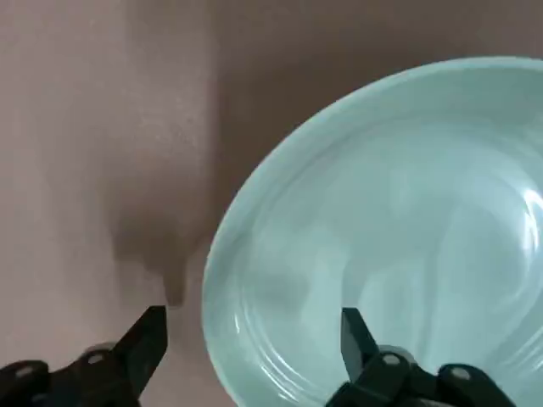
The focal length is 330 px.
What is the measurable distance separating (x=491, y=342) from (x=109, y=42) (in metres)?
0.226

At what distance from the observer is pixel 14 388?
8.7cm

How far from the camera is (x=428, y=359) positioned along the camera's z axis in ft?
0.572

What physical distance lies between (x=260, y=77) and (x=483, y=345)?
0.575 feet

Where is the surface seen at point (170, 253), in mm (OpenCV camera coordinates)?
(-48, 21, 152)

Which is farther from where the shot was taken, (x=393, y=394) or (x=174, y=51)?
(x=174, y=51)

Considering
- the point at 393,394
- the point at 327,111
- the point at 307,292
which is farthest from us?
the point at 307,292

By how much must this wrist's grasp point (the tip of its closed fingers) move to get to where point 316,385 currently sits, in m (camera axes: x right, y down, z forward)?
(0.031, 0.044, 0.019)

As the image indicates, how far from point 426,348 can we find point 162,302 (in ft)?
0.452

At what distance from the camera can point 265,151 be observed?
5.45 inches

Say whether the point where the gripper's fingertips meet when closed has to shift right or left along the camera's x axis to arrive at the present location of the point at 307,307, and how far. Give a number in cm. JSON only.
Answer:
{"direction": "right", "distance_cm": 2.5}

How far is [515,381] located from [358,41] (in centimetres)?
19.1

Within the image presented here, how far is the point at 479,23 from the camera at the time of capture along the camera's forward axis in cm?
12.5

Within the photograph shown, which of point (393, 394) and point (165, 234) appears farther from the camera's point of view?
point (165, 234)

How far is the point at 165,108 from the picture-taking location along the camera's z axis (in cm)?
13.1

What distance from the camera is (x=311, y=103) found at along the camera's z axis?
0.435 feet

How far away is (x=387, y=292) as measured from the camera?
0.525ft

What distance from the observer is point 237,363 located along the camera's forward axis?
153 mm

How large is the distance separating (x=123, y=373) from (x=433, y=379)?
90mm

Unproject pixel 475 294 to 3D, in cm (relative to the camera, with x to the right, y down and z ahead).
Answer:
(10.1, 4.3, 16.2)

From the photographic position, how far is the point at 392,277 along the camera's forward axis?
158mm

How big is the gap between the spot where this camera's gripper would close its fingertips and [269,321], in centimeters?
0.8

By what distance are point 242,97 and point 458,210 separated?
107 millimetres

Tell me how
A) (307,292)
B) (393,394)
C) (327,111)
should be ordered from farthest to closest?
(307,292) → (327,111) → (393,394)

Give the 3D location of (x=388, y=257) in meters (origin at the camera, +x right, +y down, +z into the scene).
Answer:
(0.054, 0.023, 0.154)

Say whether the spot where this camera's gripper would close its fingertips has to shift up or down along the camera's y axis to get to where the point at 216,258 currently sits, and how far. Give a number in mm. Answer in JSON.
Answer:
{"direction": "up", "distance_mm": 32}

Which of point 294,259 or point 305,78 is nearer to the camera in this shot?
point 305,78
